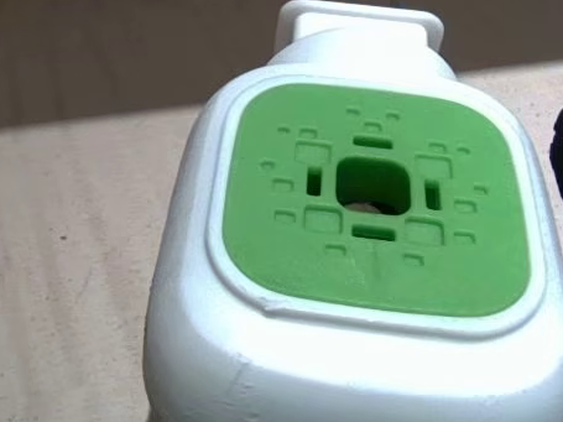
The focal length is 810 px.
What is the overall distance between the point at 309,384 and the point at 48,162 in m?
0.145

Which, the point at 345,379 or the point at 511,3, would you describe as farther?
the point at 511,3

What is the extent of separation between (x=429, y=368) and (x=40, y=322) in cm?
11.6

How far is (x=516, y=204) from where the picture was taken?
9.9cm

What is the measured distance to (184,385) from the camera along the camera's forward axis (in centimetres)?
8.9

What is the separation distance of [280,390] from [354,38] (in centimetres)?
6.0

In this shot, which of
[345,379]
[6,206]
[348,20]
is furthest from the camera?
[6,206]

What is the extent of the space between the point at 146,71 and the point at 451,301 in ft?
0.549

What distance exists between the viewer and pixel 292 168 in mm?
99

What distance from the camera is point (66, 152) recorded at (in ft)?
0.701

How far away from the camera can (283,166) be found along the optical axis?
10.0 cm

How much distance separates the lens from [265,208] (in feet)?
0.314

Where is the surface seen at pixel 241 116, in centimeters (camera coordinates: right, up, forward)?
(-0.5, 1.2, 10.5)

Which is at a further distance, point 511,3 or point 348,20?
point 511,3

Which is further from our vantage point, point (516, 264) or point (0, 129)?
point (0, 129)

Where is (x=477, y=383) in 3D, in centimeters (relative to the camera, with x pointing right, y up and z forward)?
(1.9, -1.7, 8.6)

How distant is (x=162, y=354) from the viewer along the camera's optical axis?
91 millimetres

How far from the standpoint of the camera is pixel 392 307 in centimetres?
8.8

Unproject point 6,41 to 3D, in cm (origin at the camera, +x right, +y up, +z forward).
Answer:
(-8.6, 5.3, 24.3)

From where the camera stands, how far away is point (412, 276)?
91 millimetres

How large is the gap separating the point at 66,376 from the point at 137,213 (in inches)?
1.84

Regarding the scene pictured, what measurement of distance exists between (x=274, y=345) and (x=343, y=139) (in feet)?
0.097

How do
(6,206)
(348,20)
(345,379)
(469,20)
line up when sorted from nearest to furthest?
(345,379) → (348,20) → (6,206) → (469,20)
